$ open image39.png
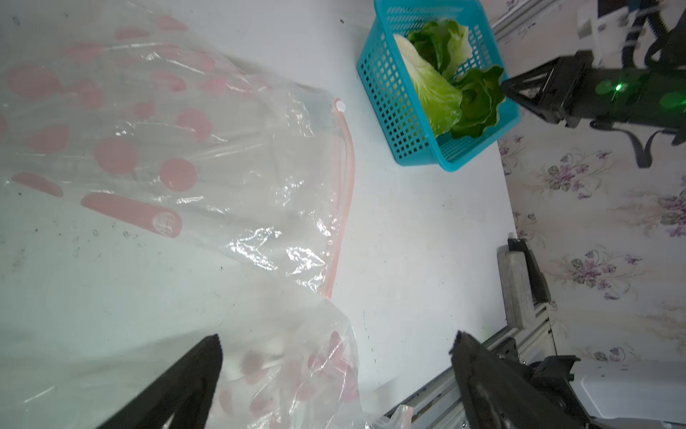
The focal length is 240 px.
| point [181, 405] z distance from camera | 7.3 cm |
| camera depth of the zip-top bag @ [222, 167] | 28.7 cm |
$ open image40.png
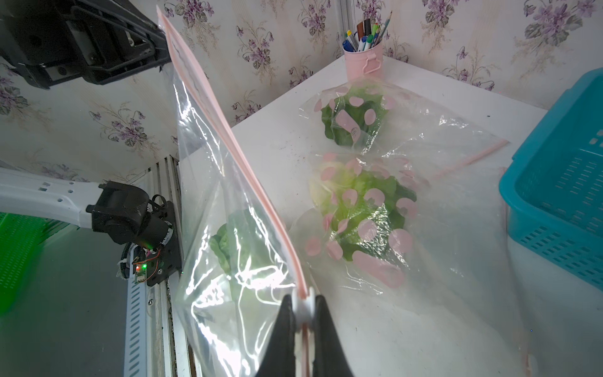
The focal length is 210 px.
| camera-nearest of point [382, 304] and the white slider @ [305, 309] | the white slider @ [305, 309] |
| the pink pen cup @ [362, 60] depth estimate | 48.8 cm |
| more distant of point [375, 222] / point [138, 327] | point [138, 327] |
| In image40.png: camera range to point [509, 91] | 46.3 cm |
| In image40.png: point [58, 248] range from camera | 58.3 cm |
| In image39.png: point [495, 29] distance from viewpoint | 70.1 cm |
